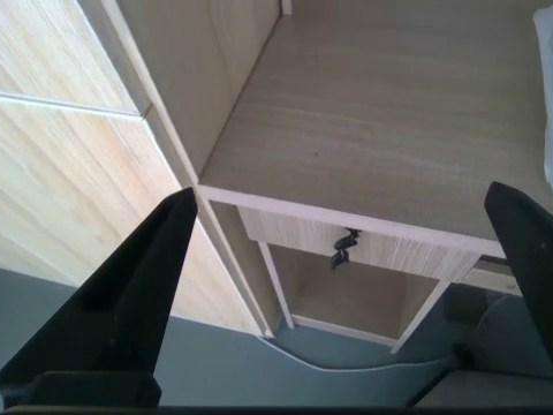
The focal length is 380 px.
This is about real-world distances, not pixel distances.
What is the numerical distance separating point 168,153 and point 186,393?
29.14 inches

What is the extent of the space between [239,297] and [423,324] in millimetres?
528

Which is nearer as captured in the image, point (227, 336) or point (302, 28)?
point (302, 28)

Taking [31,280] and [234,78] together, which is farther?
[31,280]

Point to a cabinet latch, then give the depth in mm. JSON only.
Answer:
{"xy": [341, 244], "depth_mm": 394}

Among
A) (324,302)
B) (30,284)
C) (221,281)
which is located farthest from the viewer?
(30,284)

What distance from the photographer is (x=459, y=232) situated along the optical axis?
0.320 m

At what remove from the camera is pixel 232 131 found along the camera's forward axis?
0.403 metres

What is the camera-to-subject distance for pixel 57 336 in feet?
0.253

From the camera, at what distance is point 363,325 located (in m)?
0.804

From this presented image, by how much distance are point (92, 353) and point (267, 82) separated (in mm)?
407

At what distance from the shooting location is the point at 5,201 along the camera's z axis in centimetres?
52.5

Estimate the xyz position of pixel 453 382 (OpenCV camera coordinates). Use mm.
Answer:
(400, 395, 813)

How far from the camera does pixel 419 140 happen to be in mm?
382

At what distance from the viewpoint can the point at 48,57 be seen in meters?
0.269

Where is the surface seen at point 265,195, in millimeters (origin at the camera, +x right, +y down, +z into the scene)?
(-10, -11, 353)

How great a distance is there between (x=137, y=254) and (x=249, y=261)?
1.618 feet

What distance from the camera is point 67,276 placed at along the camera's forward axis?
826 mm
